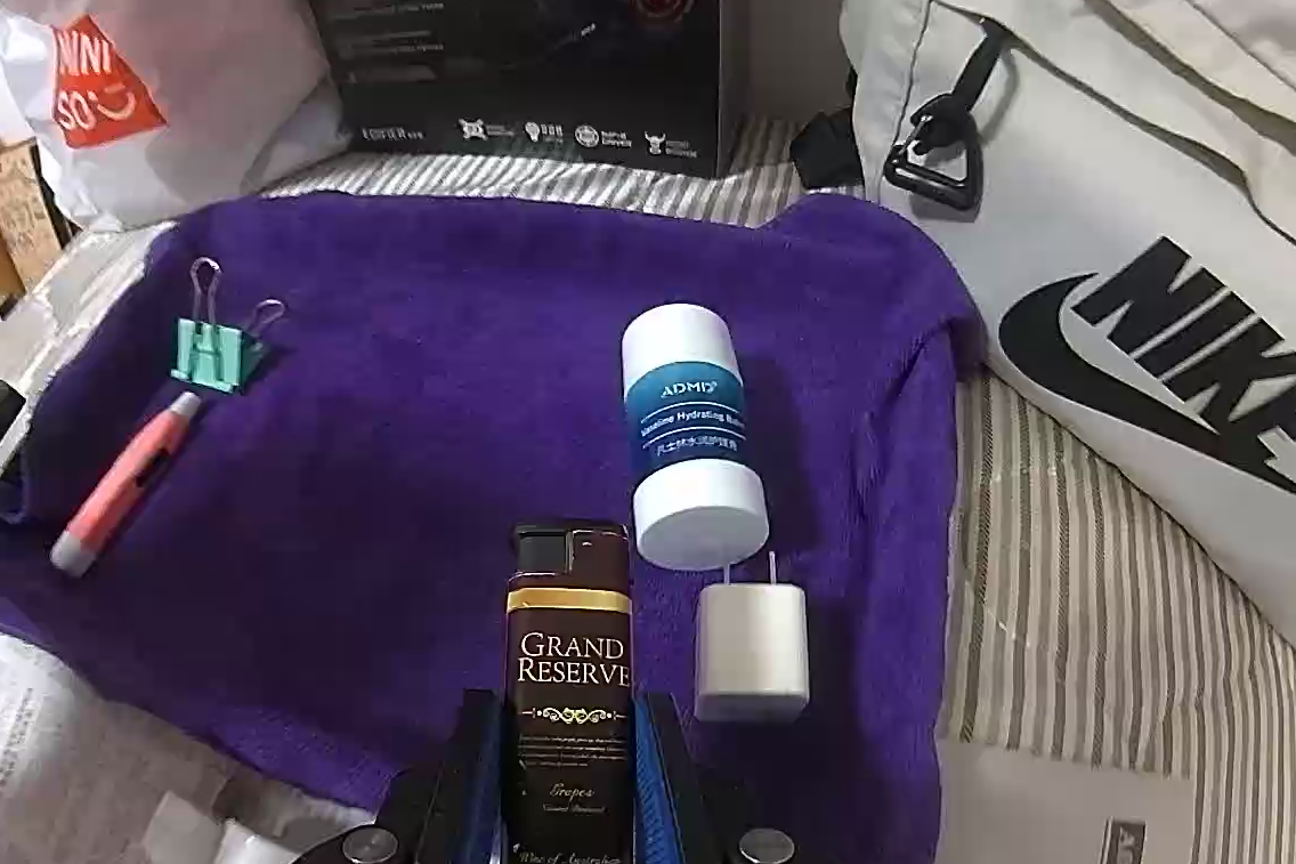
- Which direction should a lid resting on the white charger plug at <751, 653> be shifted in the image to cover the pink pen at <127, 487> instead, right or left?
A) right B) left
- B) left
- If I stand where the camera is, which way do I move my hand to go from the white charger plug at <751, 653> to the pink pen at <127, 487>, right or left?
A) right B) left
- B) left
